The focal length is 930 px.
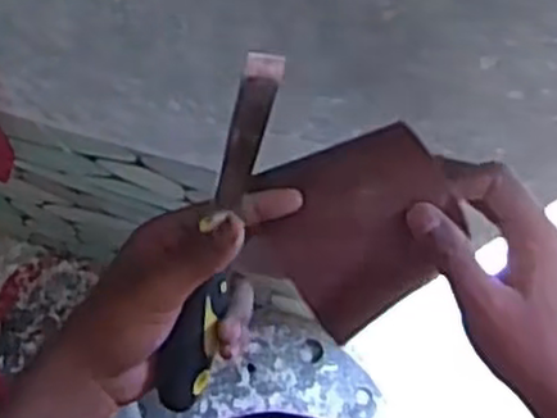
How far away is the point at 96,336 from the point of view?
0.476m

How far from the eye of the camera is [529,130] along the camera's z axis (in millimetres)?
673

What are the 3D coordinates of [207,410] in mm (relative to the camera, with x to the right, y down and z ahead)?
(-116, 327, 1533)

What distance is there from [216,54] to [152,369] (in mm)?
262

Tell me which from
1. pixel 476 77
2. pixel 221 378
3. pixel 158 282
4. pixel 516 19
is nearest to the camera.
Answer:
pixel 158 282

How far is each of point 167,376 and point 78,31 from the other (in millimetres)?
311

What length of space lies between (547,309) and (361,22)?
8.00 inches

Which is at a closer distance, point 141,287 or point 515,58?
point 141,287

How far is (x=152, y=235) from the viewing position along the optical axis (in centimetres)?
51.4

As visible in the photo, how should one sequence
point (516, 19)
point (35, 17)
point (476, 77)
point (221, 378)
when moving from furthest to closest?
point (221, 378) → point (35, 17) → point (476, 77) → point (516, 19)

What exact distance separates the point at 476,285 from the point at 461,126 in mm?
256

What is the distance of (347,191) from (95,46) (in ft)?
0.981

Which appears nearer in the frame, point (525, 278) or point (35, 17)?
point (525, 278)

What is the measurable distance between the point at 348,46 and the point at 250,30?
0.066m

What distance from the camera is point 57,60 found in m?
0.794

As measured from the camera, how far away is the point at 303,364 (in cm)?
158.6

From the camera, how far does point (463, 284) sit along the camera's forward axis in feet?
1.600

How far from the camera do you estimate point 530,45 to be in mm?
552

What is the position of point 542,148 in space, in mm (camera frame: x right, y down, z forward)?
(194, -46, 706)

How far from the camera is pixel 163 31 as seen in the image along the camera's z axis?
65.6cm

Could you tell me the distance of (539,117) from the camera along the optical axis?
0.648 meters

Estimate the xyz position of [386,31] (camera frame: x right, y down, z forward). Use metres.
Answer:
(0.067, -0.110, 0.577)

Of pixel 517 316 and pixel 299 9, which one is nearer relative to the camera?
pixel 517 316
